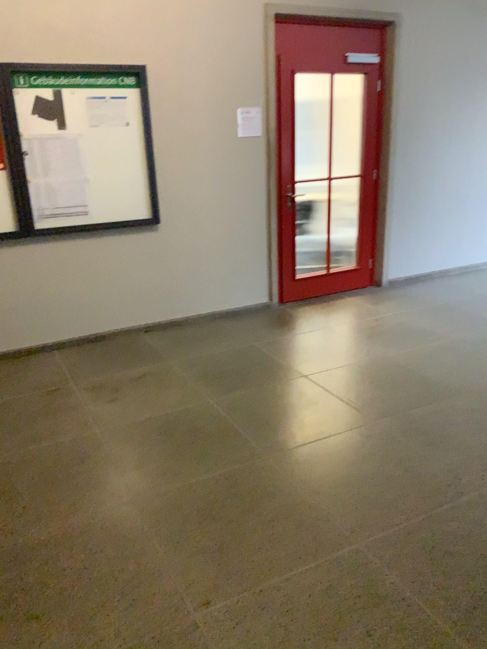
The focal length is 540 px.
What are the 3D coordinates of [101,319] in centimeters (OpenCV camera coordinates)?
(-111, 2, 425)

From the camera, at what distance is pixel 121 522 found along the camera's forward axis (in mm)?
2209

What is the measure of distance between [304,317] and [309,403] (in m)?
1.58

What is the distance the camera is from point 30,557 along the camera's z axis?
204 centimetres

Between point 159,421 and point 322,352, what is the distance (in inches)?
54.6

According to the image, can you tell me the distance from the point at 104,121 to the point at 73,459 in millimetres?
2426

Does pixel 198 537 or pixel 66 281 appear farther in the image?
pixel 66 281

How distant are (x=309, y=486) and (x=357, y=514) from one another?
266 mm

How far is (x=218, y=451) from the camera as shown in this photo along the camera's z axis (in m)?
2.71

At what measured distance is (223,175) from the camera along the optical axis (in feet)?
14.5

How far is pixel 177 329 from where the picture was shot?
441 cm

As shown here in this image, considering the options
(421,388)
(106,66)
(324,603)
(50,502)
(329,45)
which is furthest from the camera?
(329,45)

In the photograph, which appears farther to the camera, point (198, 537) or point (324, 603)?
point (198, 537)

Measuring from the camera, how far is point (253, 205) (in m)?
4.61

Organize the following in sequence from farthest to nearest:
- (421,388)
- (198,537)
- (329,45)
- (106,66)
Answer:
(329,45) → (106,66) → (421,388) → (198,537)

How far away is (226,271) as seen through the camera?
15.2 feet

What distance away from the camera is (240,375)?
140 inches

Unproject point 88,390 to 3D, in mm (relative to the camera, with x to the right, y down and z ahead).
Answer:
(-968, 461, 3395)

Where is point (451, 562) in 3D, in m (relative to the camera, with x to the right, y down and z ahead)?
(0.75, 0.89, 1.94)

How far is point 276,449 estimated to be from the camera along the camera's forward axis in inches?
107

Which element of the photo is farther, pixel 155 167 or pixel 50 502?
pixel 155 167

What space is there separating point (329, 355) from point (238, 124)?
2004 millimetres

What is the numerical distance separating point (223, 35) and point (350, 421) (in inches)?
120
